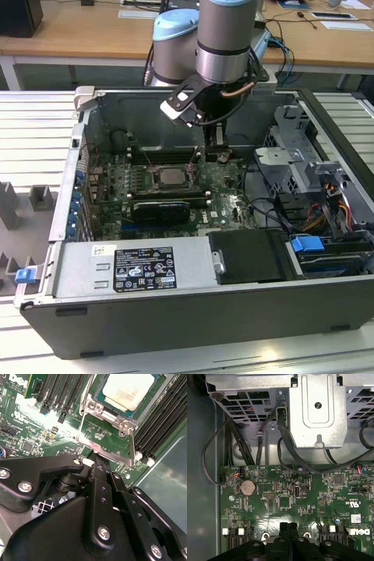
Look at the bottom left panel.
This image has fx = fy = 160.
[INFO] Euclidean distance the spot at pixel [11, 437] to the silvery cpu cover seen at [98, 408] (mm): 115
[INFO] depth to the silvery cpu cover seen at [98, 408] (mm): 174
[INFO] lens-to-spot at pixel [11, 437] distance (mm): 193
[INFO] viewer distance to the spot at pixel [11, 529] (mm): 60
